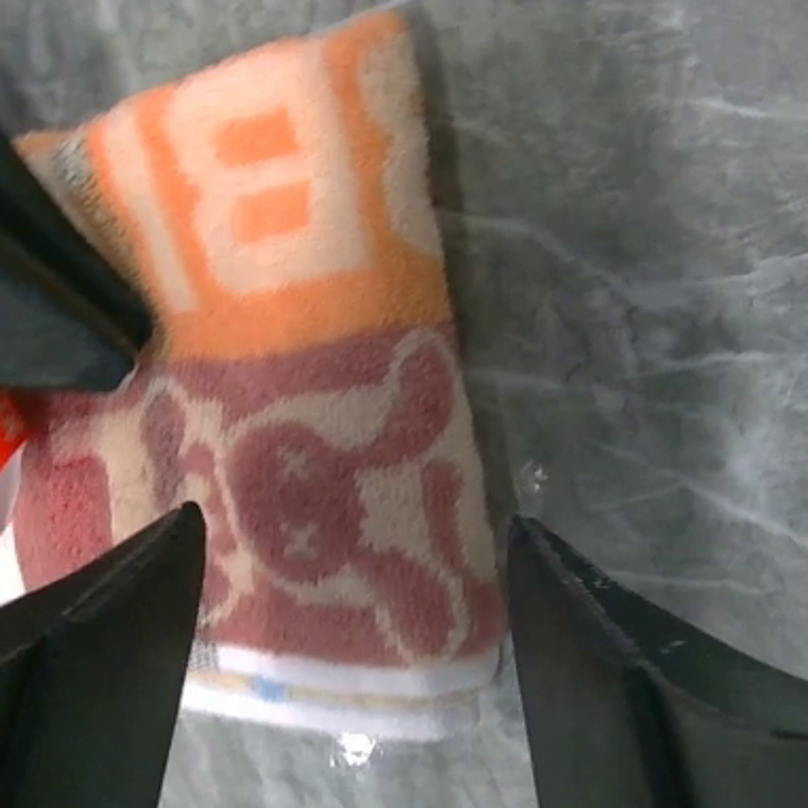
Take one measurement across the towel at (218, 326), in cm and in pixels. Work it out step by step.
Real size ≈ 12.8 cm
Endpoints: (179, 84), (283, 725)
Size in pixels = √((283 − 179)² + (725 − 84)²) = 649 px
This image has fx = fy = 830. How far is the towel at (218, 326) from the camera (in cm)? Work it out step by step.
Distance from the camera = focal length × real size / size in pixels = 830 × 12.8 / 649 = 16.4 cm
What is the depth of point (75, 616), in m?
0.094
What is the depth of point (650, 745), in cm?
6.7
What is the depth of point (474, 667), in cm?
15.5
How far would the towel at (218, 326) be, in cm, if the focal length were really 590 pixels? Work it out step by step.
Distance from the camera = focal length × real size / size in pixels = 590 × 12.8 / 649 = 11.6 cm
